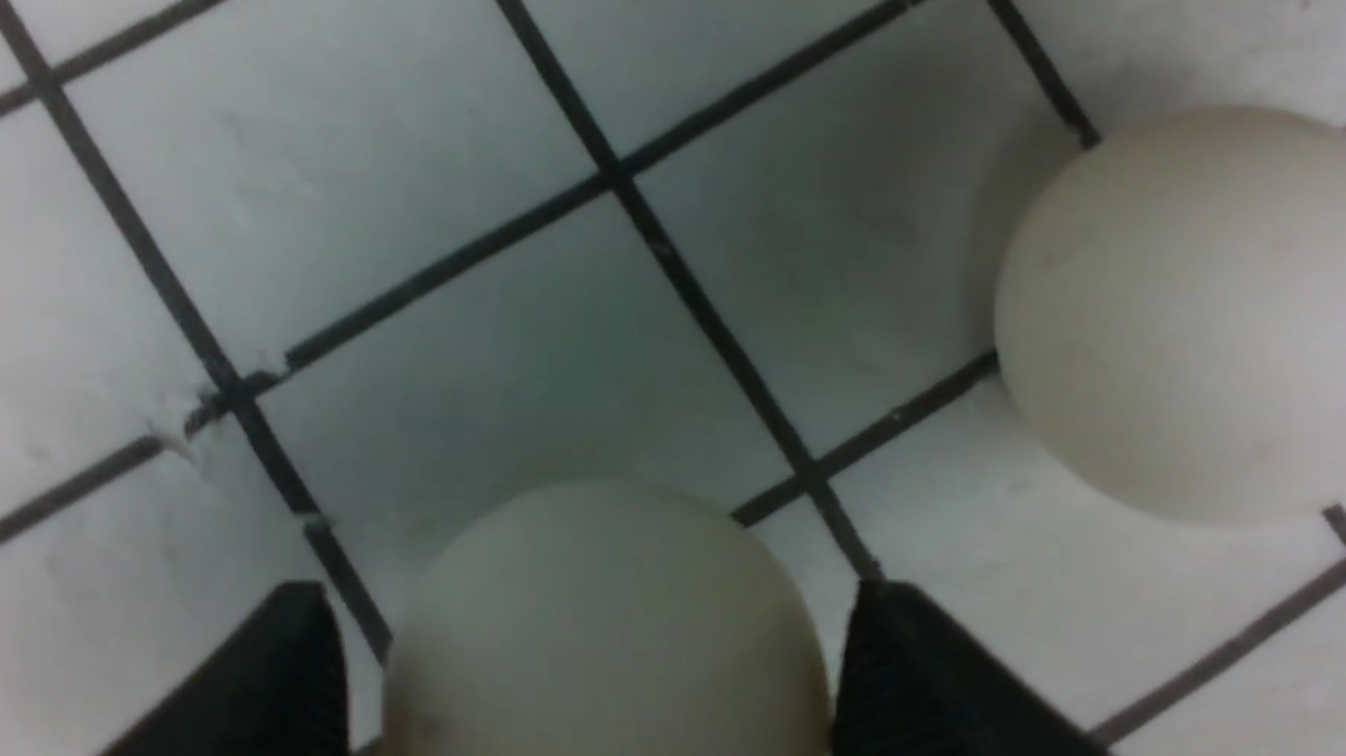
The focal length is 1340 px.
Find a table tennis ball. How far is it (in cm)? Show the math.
Pixel: (1232, 282)
Edge pixels: (1229, 109), (1229, 523)
Apparent size = 523 - 109 = 414 px
True size ≈ 3.8 cm
Depth = focal length * true size / apparent size = 1340 * 3.8 / 414 = 12.3 cm
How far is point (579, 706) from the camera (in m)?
0.11
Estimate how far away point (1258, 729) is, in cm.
14.3
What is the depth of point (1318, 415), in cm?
11.8
